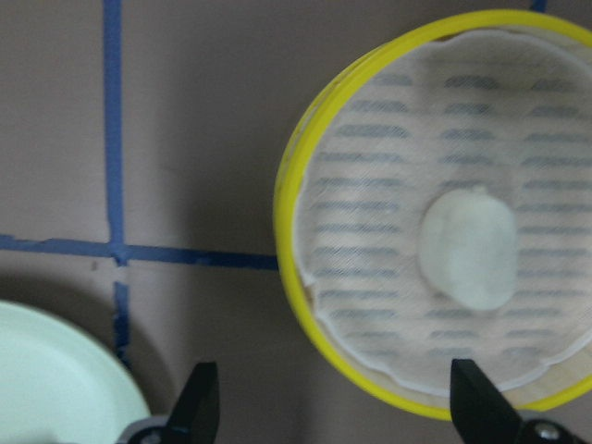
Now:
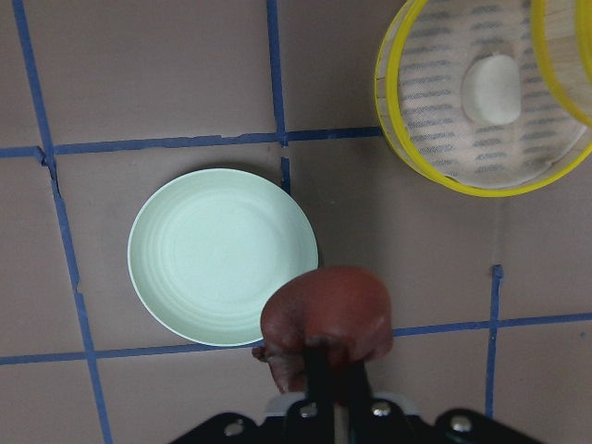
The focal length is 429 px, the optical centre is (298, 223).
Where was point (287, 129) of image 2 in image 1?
[127, 242]
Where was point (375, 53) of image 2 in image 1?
[285, 142]
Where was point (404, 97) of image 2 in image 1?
[320, 228]
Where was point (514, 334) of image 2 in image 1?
out of view
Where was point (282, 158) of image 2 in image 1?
[117, 283]
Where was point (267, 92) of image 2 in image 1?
[98, 179]
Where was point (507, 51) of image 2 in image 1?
[500, 177]
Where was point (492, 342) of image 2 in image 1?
out of view
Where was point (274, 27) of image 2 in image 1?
[116, 75]
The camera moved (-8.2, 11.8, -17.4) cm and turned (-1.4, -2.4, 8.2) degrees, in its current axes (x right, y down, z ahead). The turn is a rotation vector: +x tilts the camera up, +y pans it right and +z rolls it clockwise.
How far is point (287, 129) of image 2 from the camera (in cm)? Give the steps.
Match in image 1: (127, 242)
Lens distortion: small
With the camera's turn undone = (127, 242) rotated by (1.4, 2.4, -8.2) degrees = (151, 254)
Parallax in x = 151 - 287 = -136 px
Pixels from centre = 151 - 298 = -147 px
Depth = (focal length × move right - pixels from centre × move ahead) / parallax = (429 × (-8.2) - (-147) × (-17.4)) / (-136) = (-3517.8 - 2557.8) / (-136) = -6075.6 / (-136) = 44.7 cm
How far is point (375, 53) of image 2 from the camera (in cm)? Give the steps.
Match in image 1: (285, 142)
Lens distortion: small
With the camera's turn undone = (285, 142) rotated by (1.4, 2.4, -8.2) degrees = (291, 133)
Parallax in x = 291 - 375 = -84 px
Pixels from centre = 291 - 298 = -7 px
Depth = (focal length × move right - pixels from centre × move ahead) / parallax = (429 × (-8.2) - (-7) × (-17.4)) / (-84) = (-3517.8 - 121.8) / (-84) = -3639.6 / (-84) = 43.3 cm
